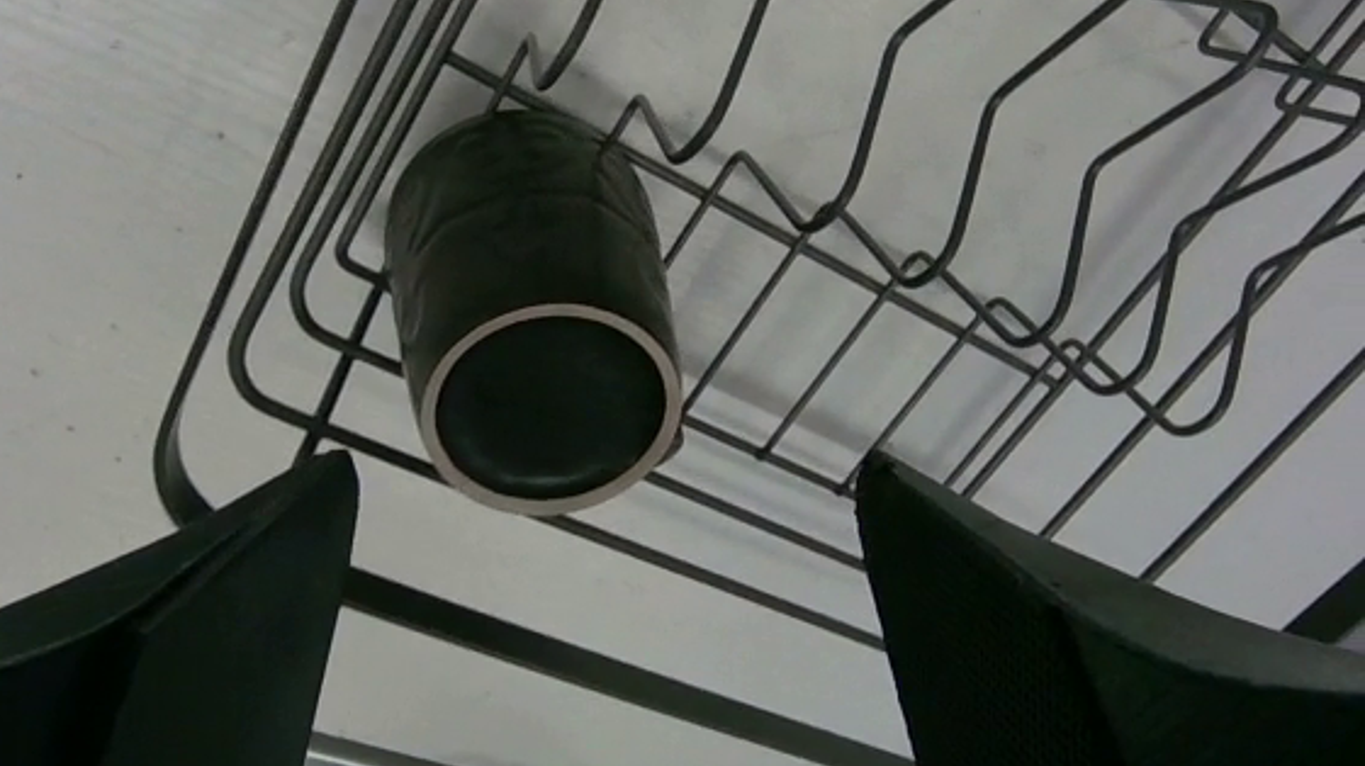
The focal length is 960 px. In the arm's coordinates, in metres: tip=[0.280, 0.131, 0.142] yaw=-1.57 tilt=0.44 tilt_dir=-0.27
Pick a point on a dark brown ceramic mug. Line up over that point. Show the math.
Dark brown ceramic mug: pixel (524, 258)
Where the gripper would land: (578, 344)
Gap right in the picture ≈ -0.009 m
Gap up in the picture ≈ 0.012 m
Picture right, in the arm's axes = (cos(yaw), sin(yaw)) = (cos(-1.57), sin(-1.57)) = (0.001, -1.000)
Picture up, in the arm's axes = (-sin(yaw), cos(yaw)) = (1.000, 0.001)
Move = gap right · picture right + gap up · picture up = -0.009 · (0.001, -1.000) + 0.012 · (1.000, 0.001) = (0.012, 0.009) m
Goal = tip + move = (0.280, 0.131) + (0.012, 0.009) = (0.292, 0.140) m
Length of the move = √(0.012² + 0.009²) = 0.015 m
Lined up to begin with (within 0.02 m)? 0.015 < 0.02, so yes
